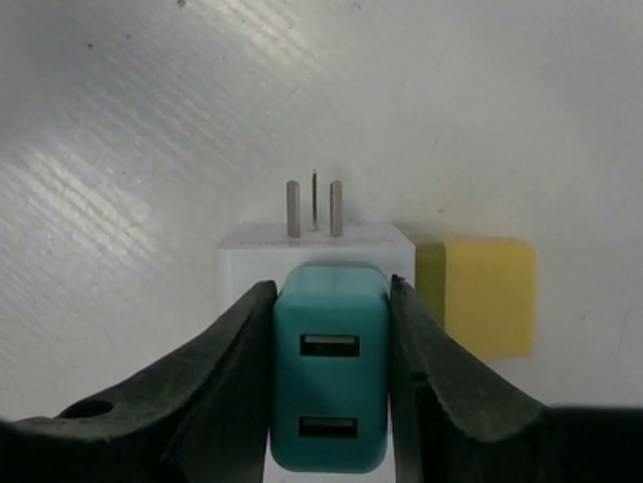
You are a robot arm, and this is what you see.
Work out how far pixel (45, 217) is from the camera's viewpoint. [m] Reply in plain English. The range from the camera to pixel (45, 217) is 0.230 m.
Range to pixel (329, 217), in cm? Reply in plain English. From the viewpoint of this photo, pixel (329, 217) is 23.0 cm away.
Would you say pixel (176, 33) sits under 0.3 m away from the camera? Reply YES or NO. YES
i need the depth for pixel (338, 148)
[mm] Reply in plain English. The distance between the lens and pixel (338, 148) is 226 mm.
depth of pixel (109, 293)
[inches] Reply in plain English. Relative to the camera, pixel (109, 293) sits at a depth of 9.2 in.
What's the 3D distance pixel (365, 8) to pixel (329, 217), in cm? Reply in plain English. The direct distance between pixel (365, 8) and pixel (329, 217) works out to 7.7 cm.
